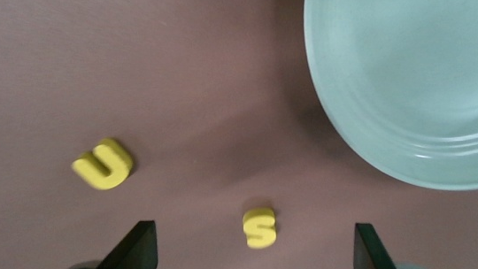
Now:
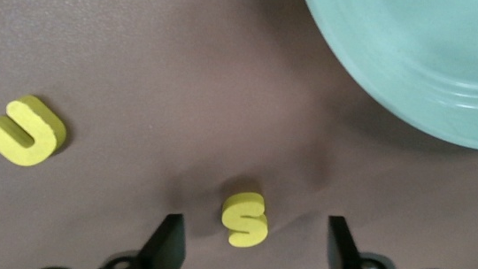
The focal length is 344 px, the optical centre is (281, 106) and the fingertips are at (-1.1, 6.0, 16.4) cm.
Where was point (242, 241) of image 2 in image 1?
[256, 243]
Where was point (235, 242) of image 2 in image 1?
[251, 245]
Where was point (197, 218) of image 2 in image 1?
[225, 226]
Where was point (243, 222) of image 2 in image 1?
[259, 230]
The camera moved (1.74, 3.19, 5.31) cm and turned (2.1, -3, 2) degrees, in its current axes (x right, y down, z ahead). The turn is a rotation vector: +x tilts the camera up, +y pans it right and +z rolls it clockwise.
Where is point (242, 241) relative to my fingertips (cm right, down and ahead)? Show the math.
Match in image 1: (256, 243)
Lens distortion: small
Corrected for the turn = (256, 243) rotated by (-2.1, 3, -2) degrees = (279, 258)
Shift in x = 279 - 242 = 37 px
Pixels from centre = 279 - 281 = -2 px
Depth = (focal length · move right - pixels from centre · move ahead) / shift = (344 · 1.74 - (-2) · 5.31) / 37 = (598.56 - (-10.62)) / 37 = 609.18 / 37 = 16.5 cm
Right of the camera = (x - centre x) · depth / focal length = (242 - 281) · 16.5 / 344 = -1.9 cm
Down from the camera = (y - centre y) · depth / focal length = (241 - 106) · 16.5 / 344 = 6.5 cm
Offset = (right, down, depth) - fingertips = (-1.9, 6.5, 16.5) - (-1.1, 6.0, 16.4) = (-0.8, 0.5, 0.1) cm
Between the fingers? yes
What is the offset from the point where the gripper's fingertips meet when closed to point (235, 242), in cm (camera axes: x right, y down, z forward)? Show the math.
Match in image 1: (251, 245)
Lens distortion: small
Corrected for the turn = (251, 245) rotated by (-2.1, 3, -2) degrees = (274, 260)
Shift in x = 274 - 235 = 39 px
Pixels from centre = 274 - 281 = -7 px
Depth = (focal length · move right - pixels from centre · move ahead) / shift = (344 · 1.74 - (-7) · 5.31) / 39 = (598.56 - (-37.17)) / 39 = 635.73 / 39 = 16.3 cm
Right of the camera = (x - centre x) · depth / focal length = (235 - 281) · 16.3 / 344 = -2.2 cm
Down from the camera = (y - centre y) · depth / focal length = (242 - 106) · 16.3 / 344 = 6.4 cm
Offset = (right, down, depth) - fingertips = (-2.2, 6.4, 16.3) - (-1.1, 6.0, 16.4) = (-1.1, 0.4, -0.1) cm
Between the fingers? yes
